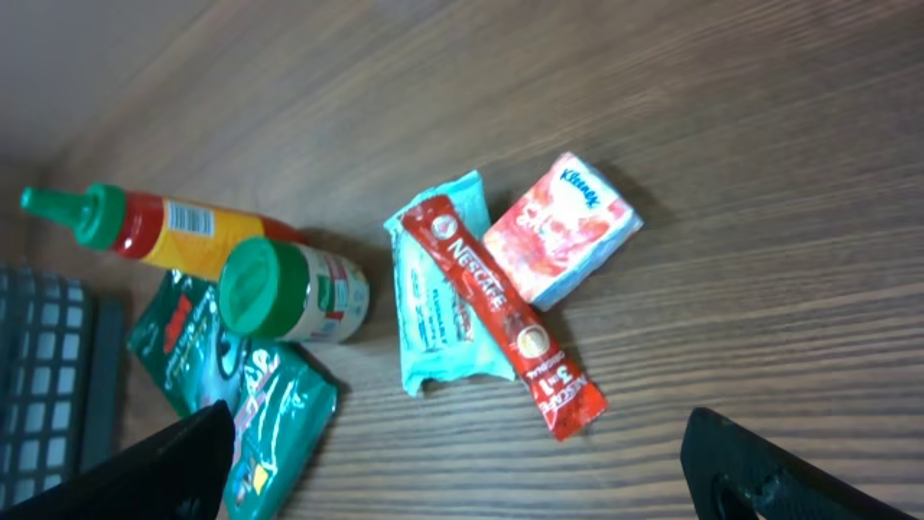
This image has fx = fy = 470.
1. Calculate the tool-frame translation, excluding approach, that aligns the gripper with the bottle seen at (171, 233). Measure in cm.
Left: 18.8 centimeters / down: 3.9 centimeters.
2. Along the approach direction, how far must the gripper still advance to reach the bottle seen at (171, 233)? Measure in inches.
Approx. 8.2 inches.
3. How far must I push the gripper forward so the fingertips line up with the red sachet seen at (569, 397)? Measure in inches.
Approx. 4.8 inches.
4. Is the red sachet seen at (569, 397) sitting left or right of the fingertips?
Right.
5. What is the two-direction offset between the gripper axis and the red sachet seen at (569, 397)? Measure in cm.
Right: 5.8 centimeters / down: 9.8 centimeters.
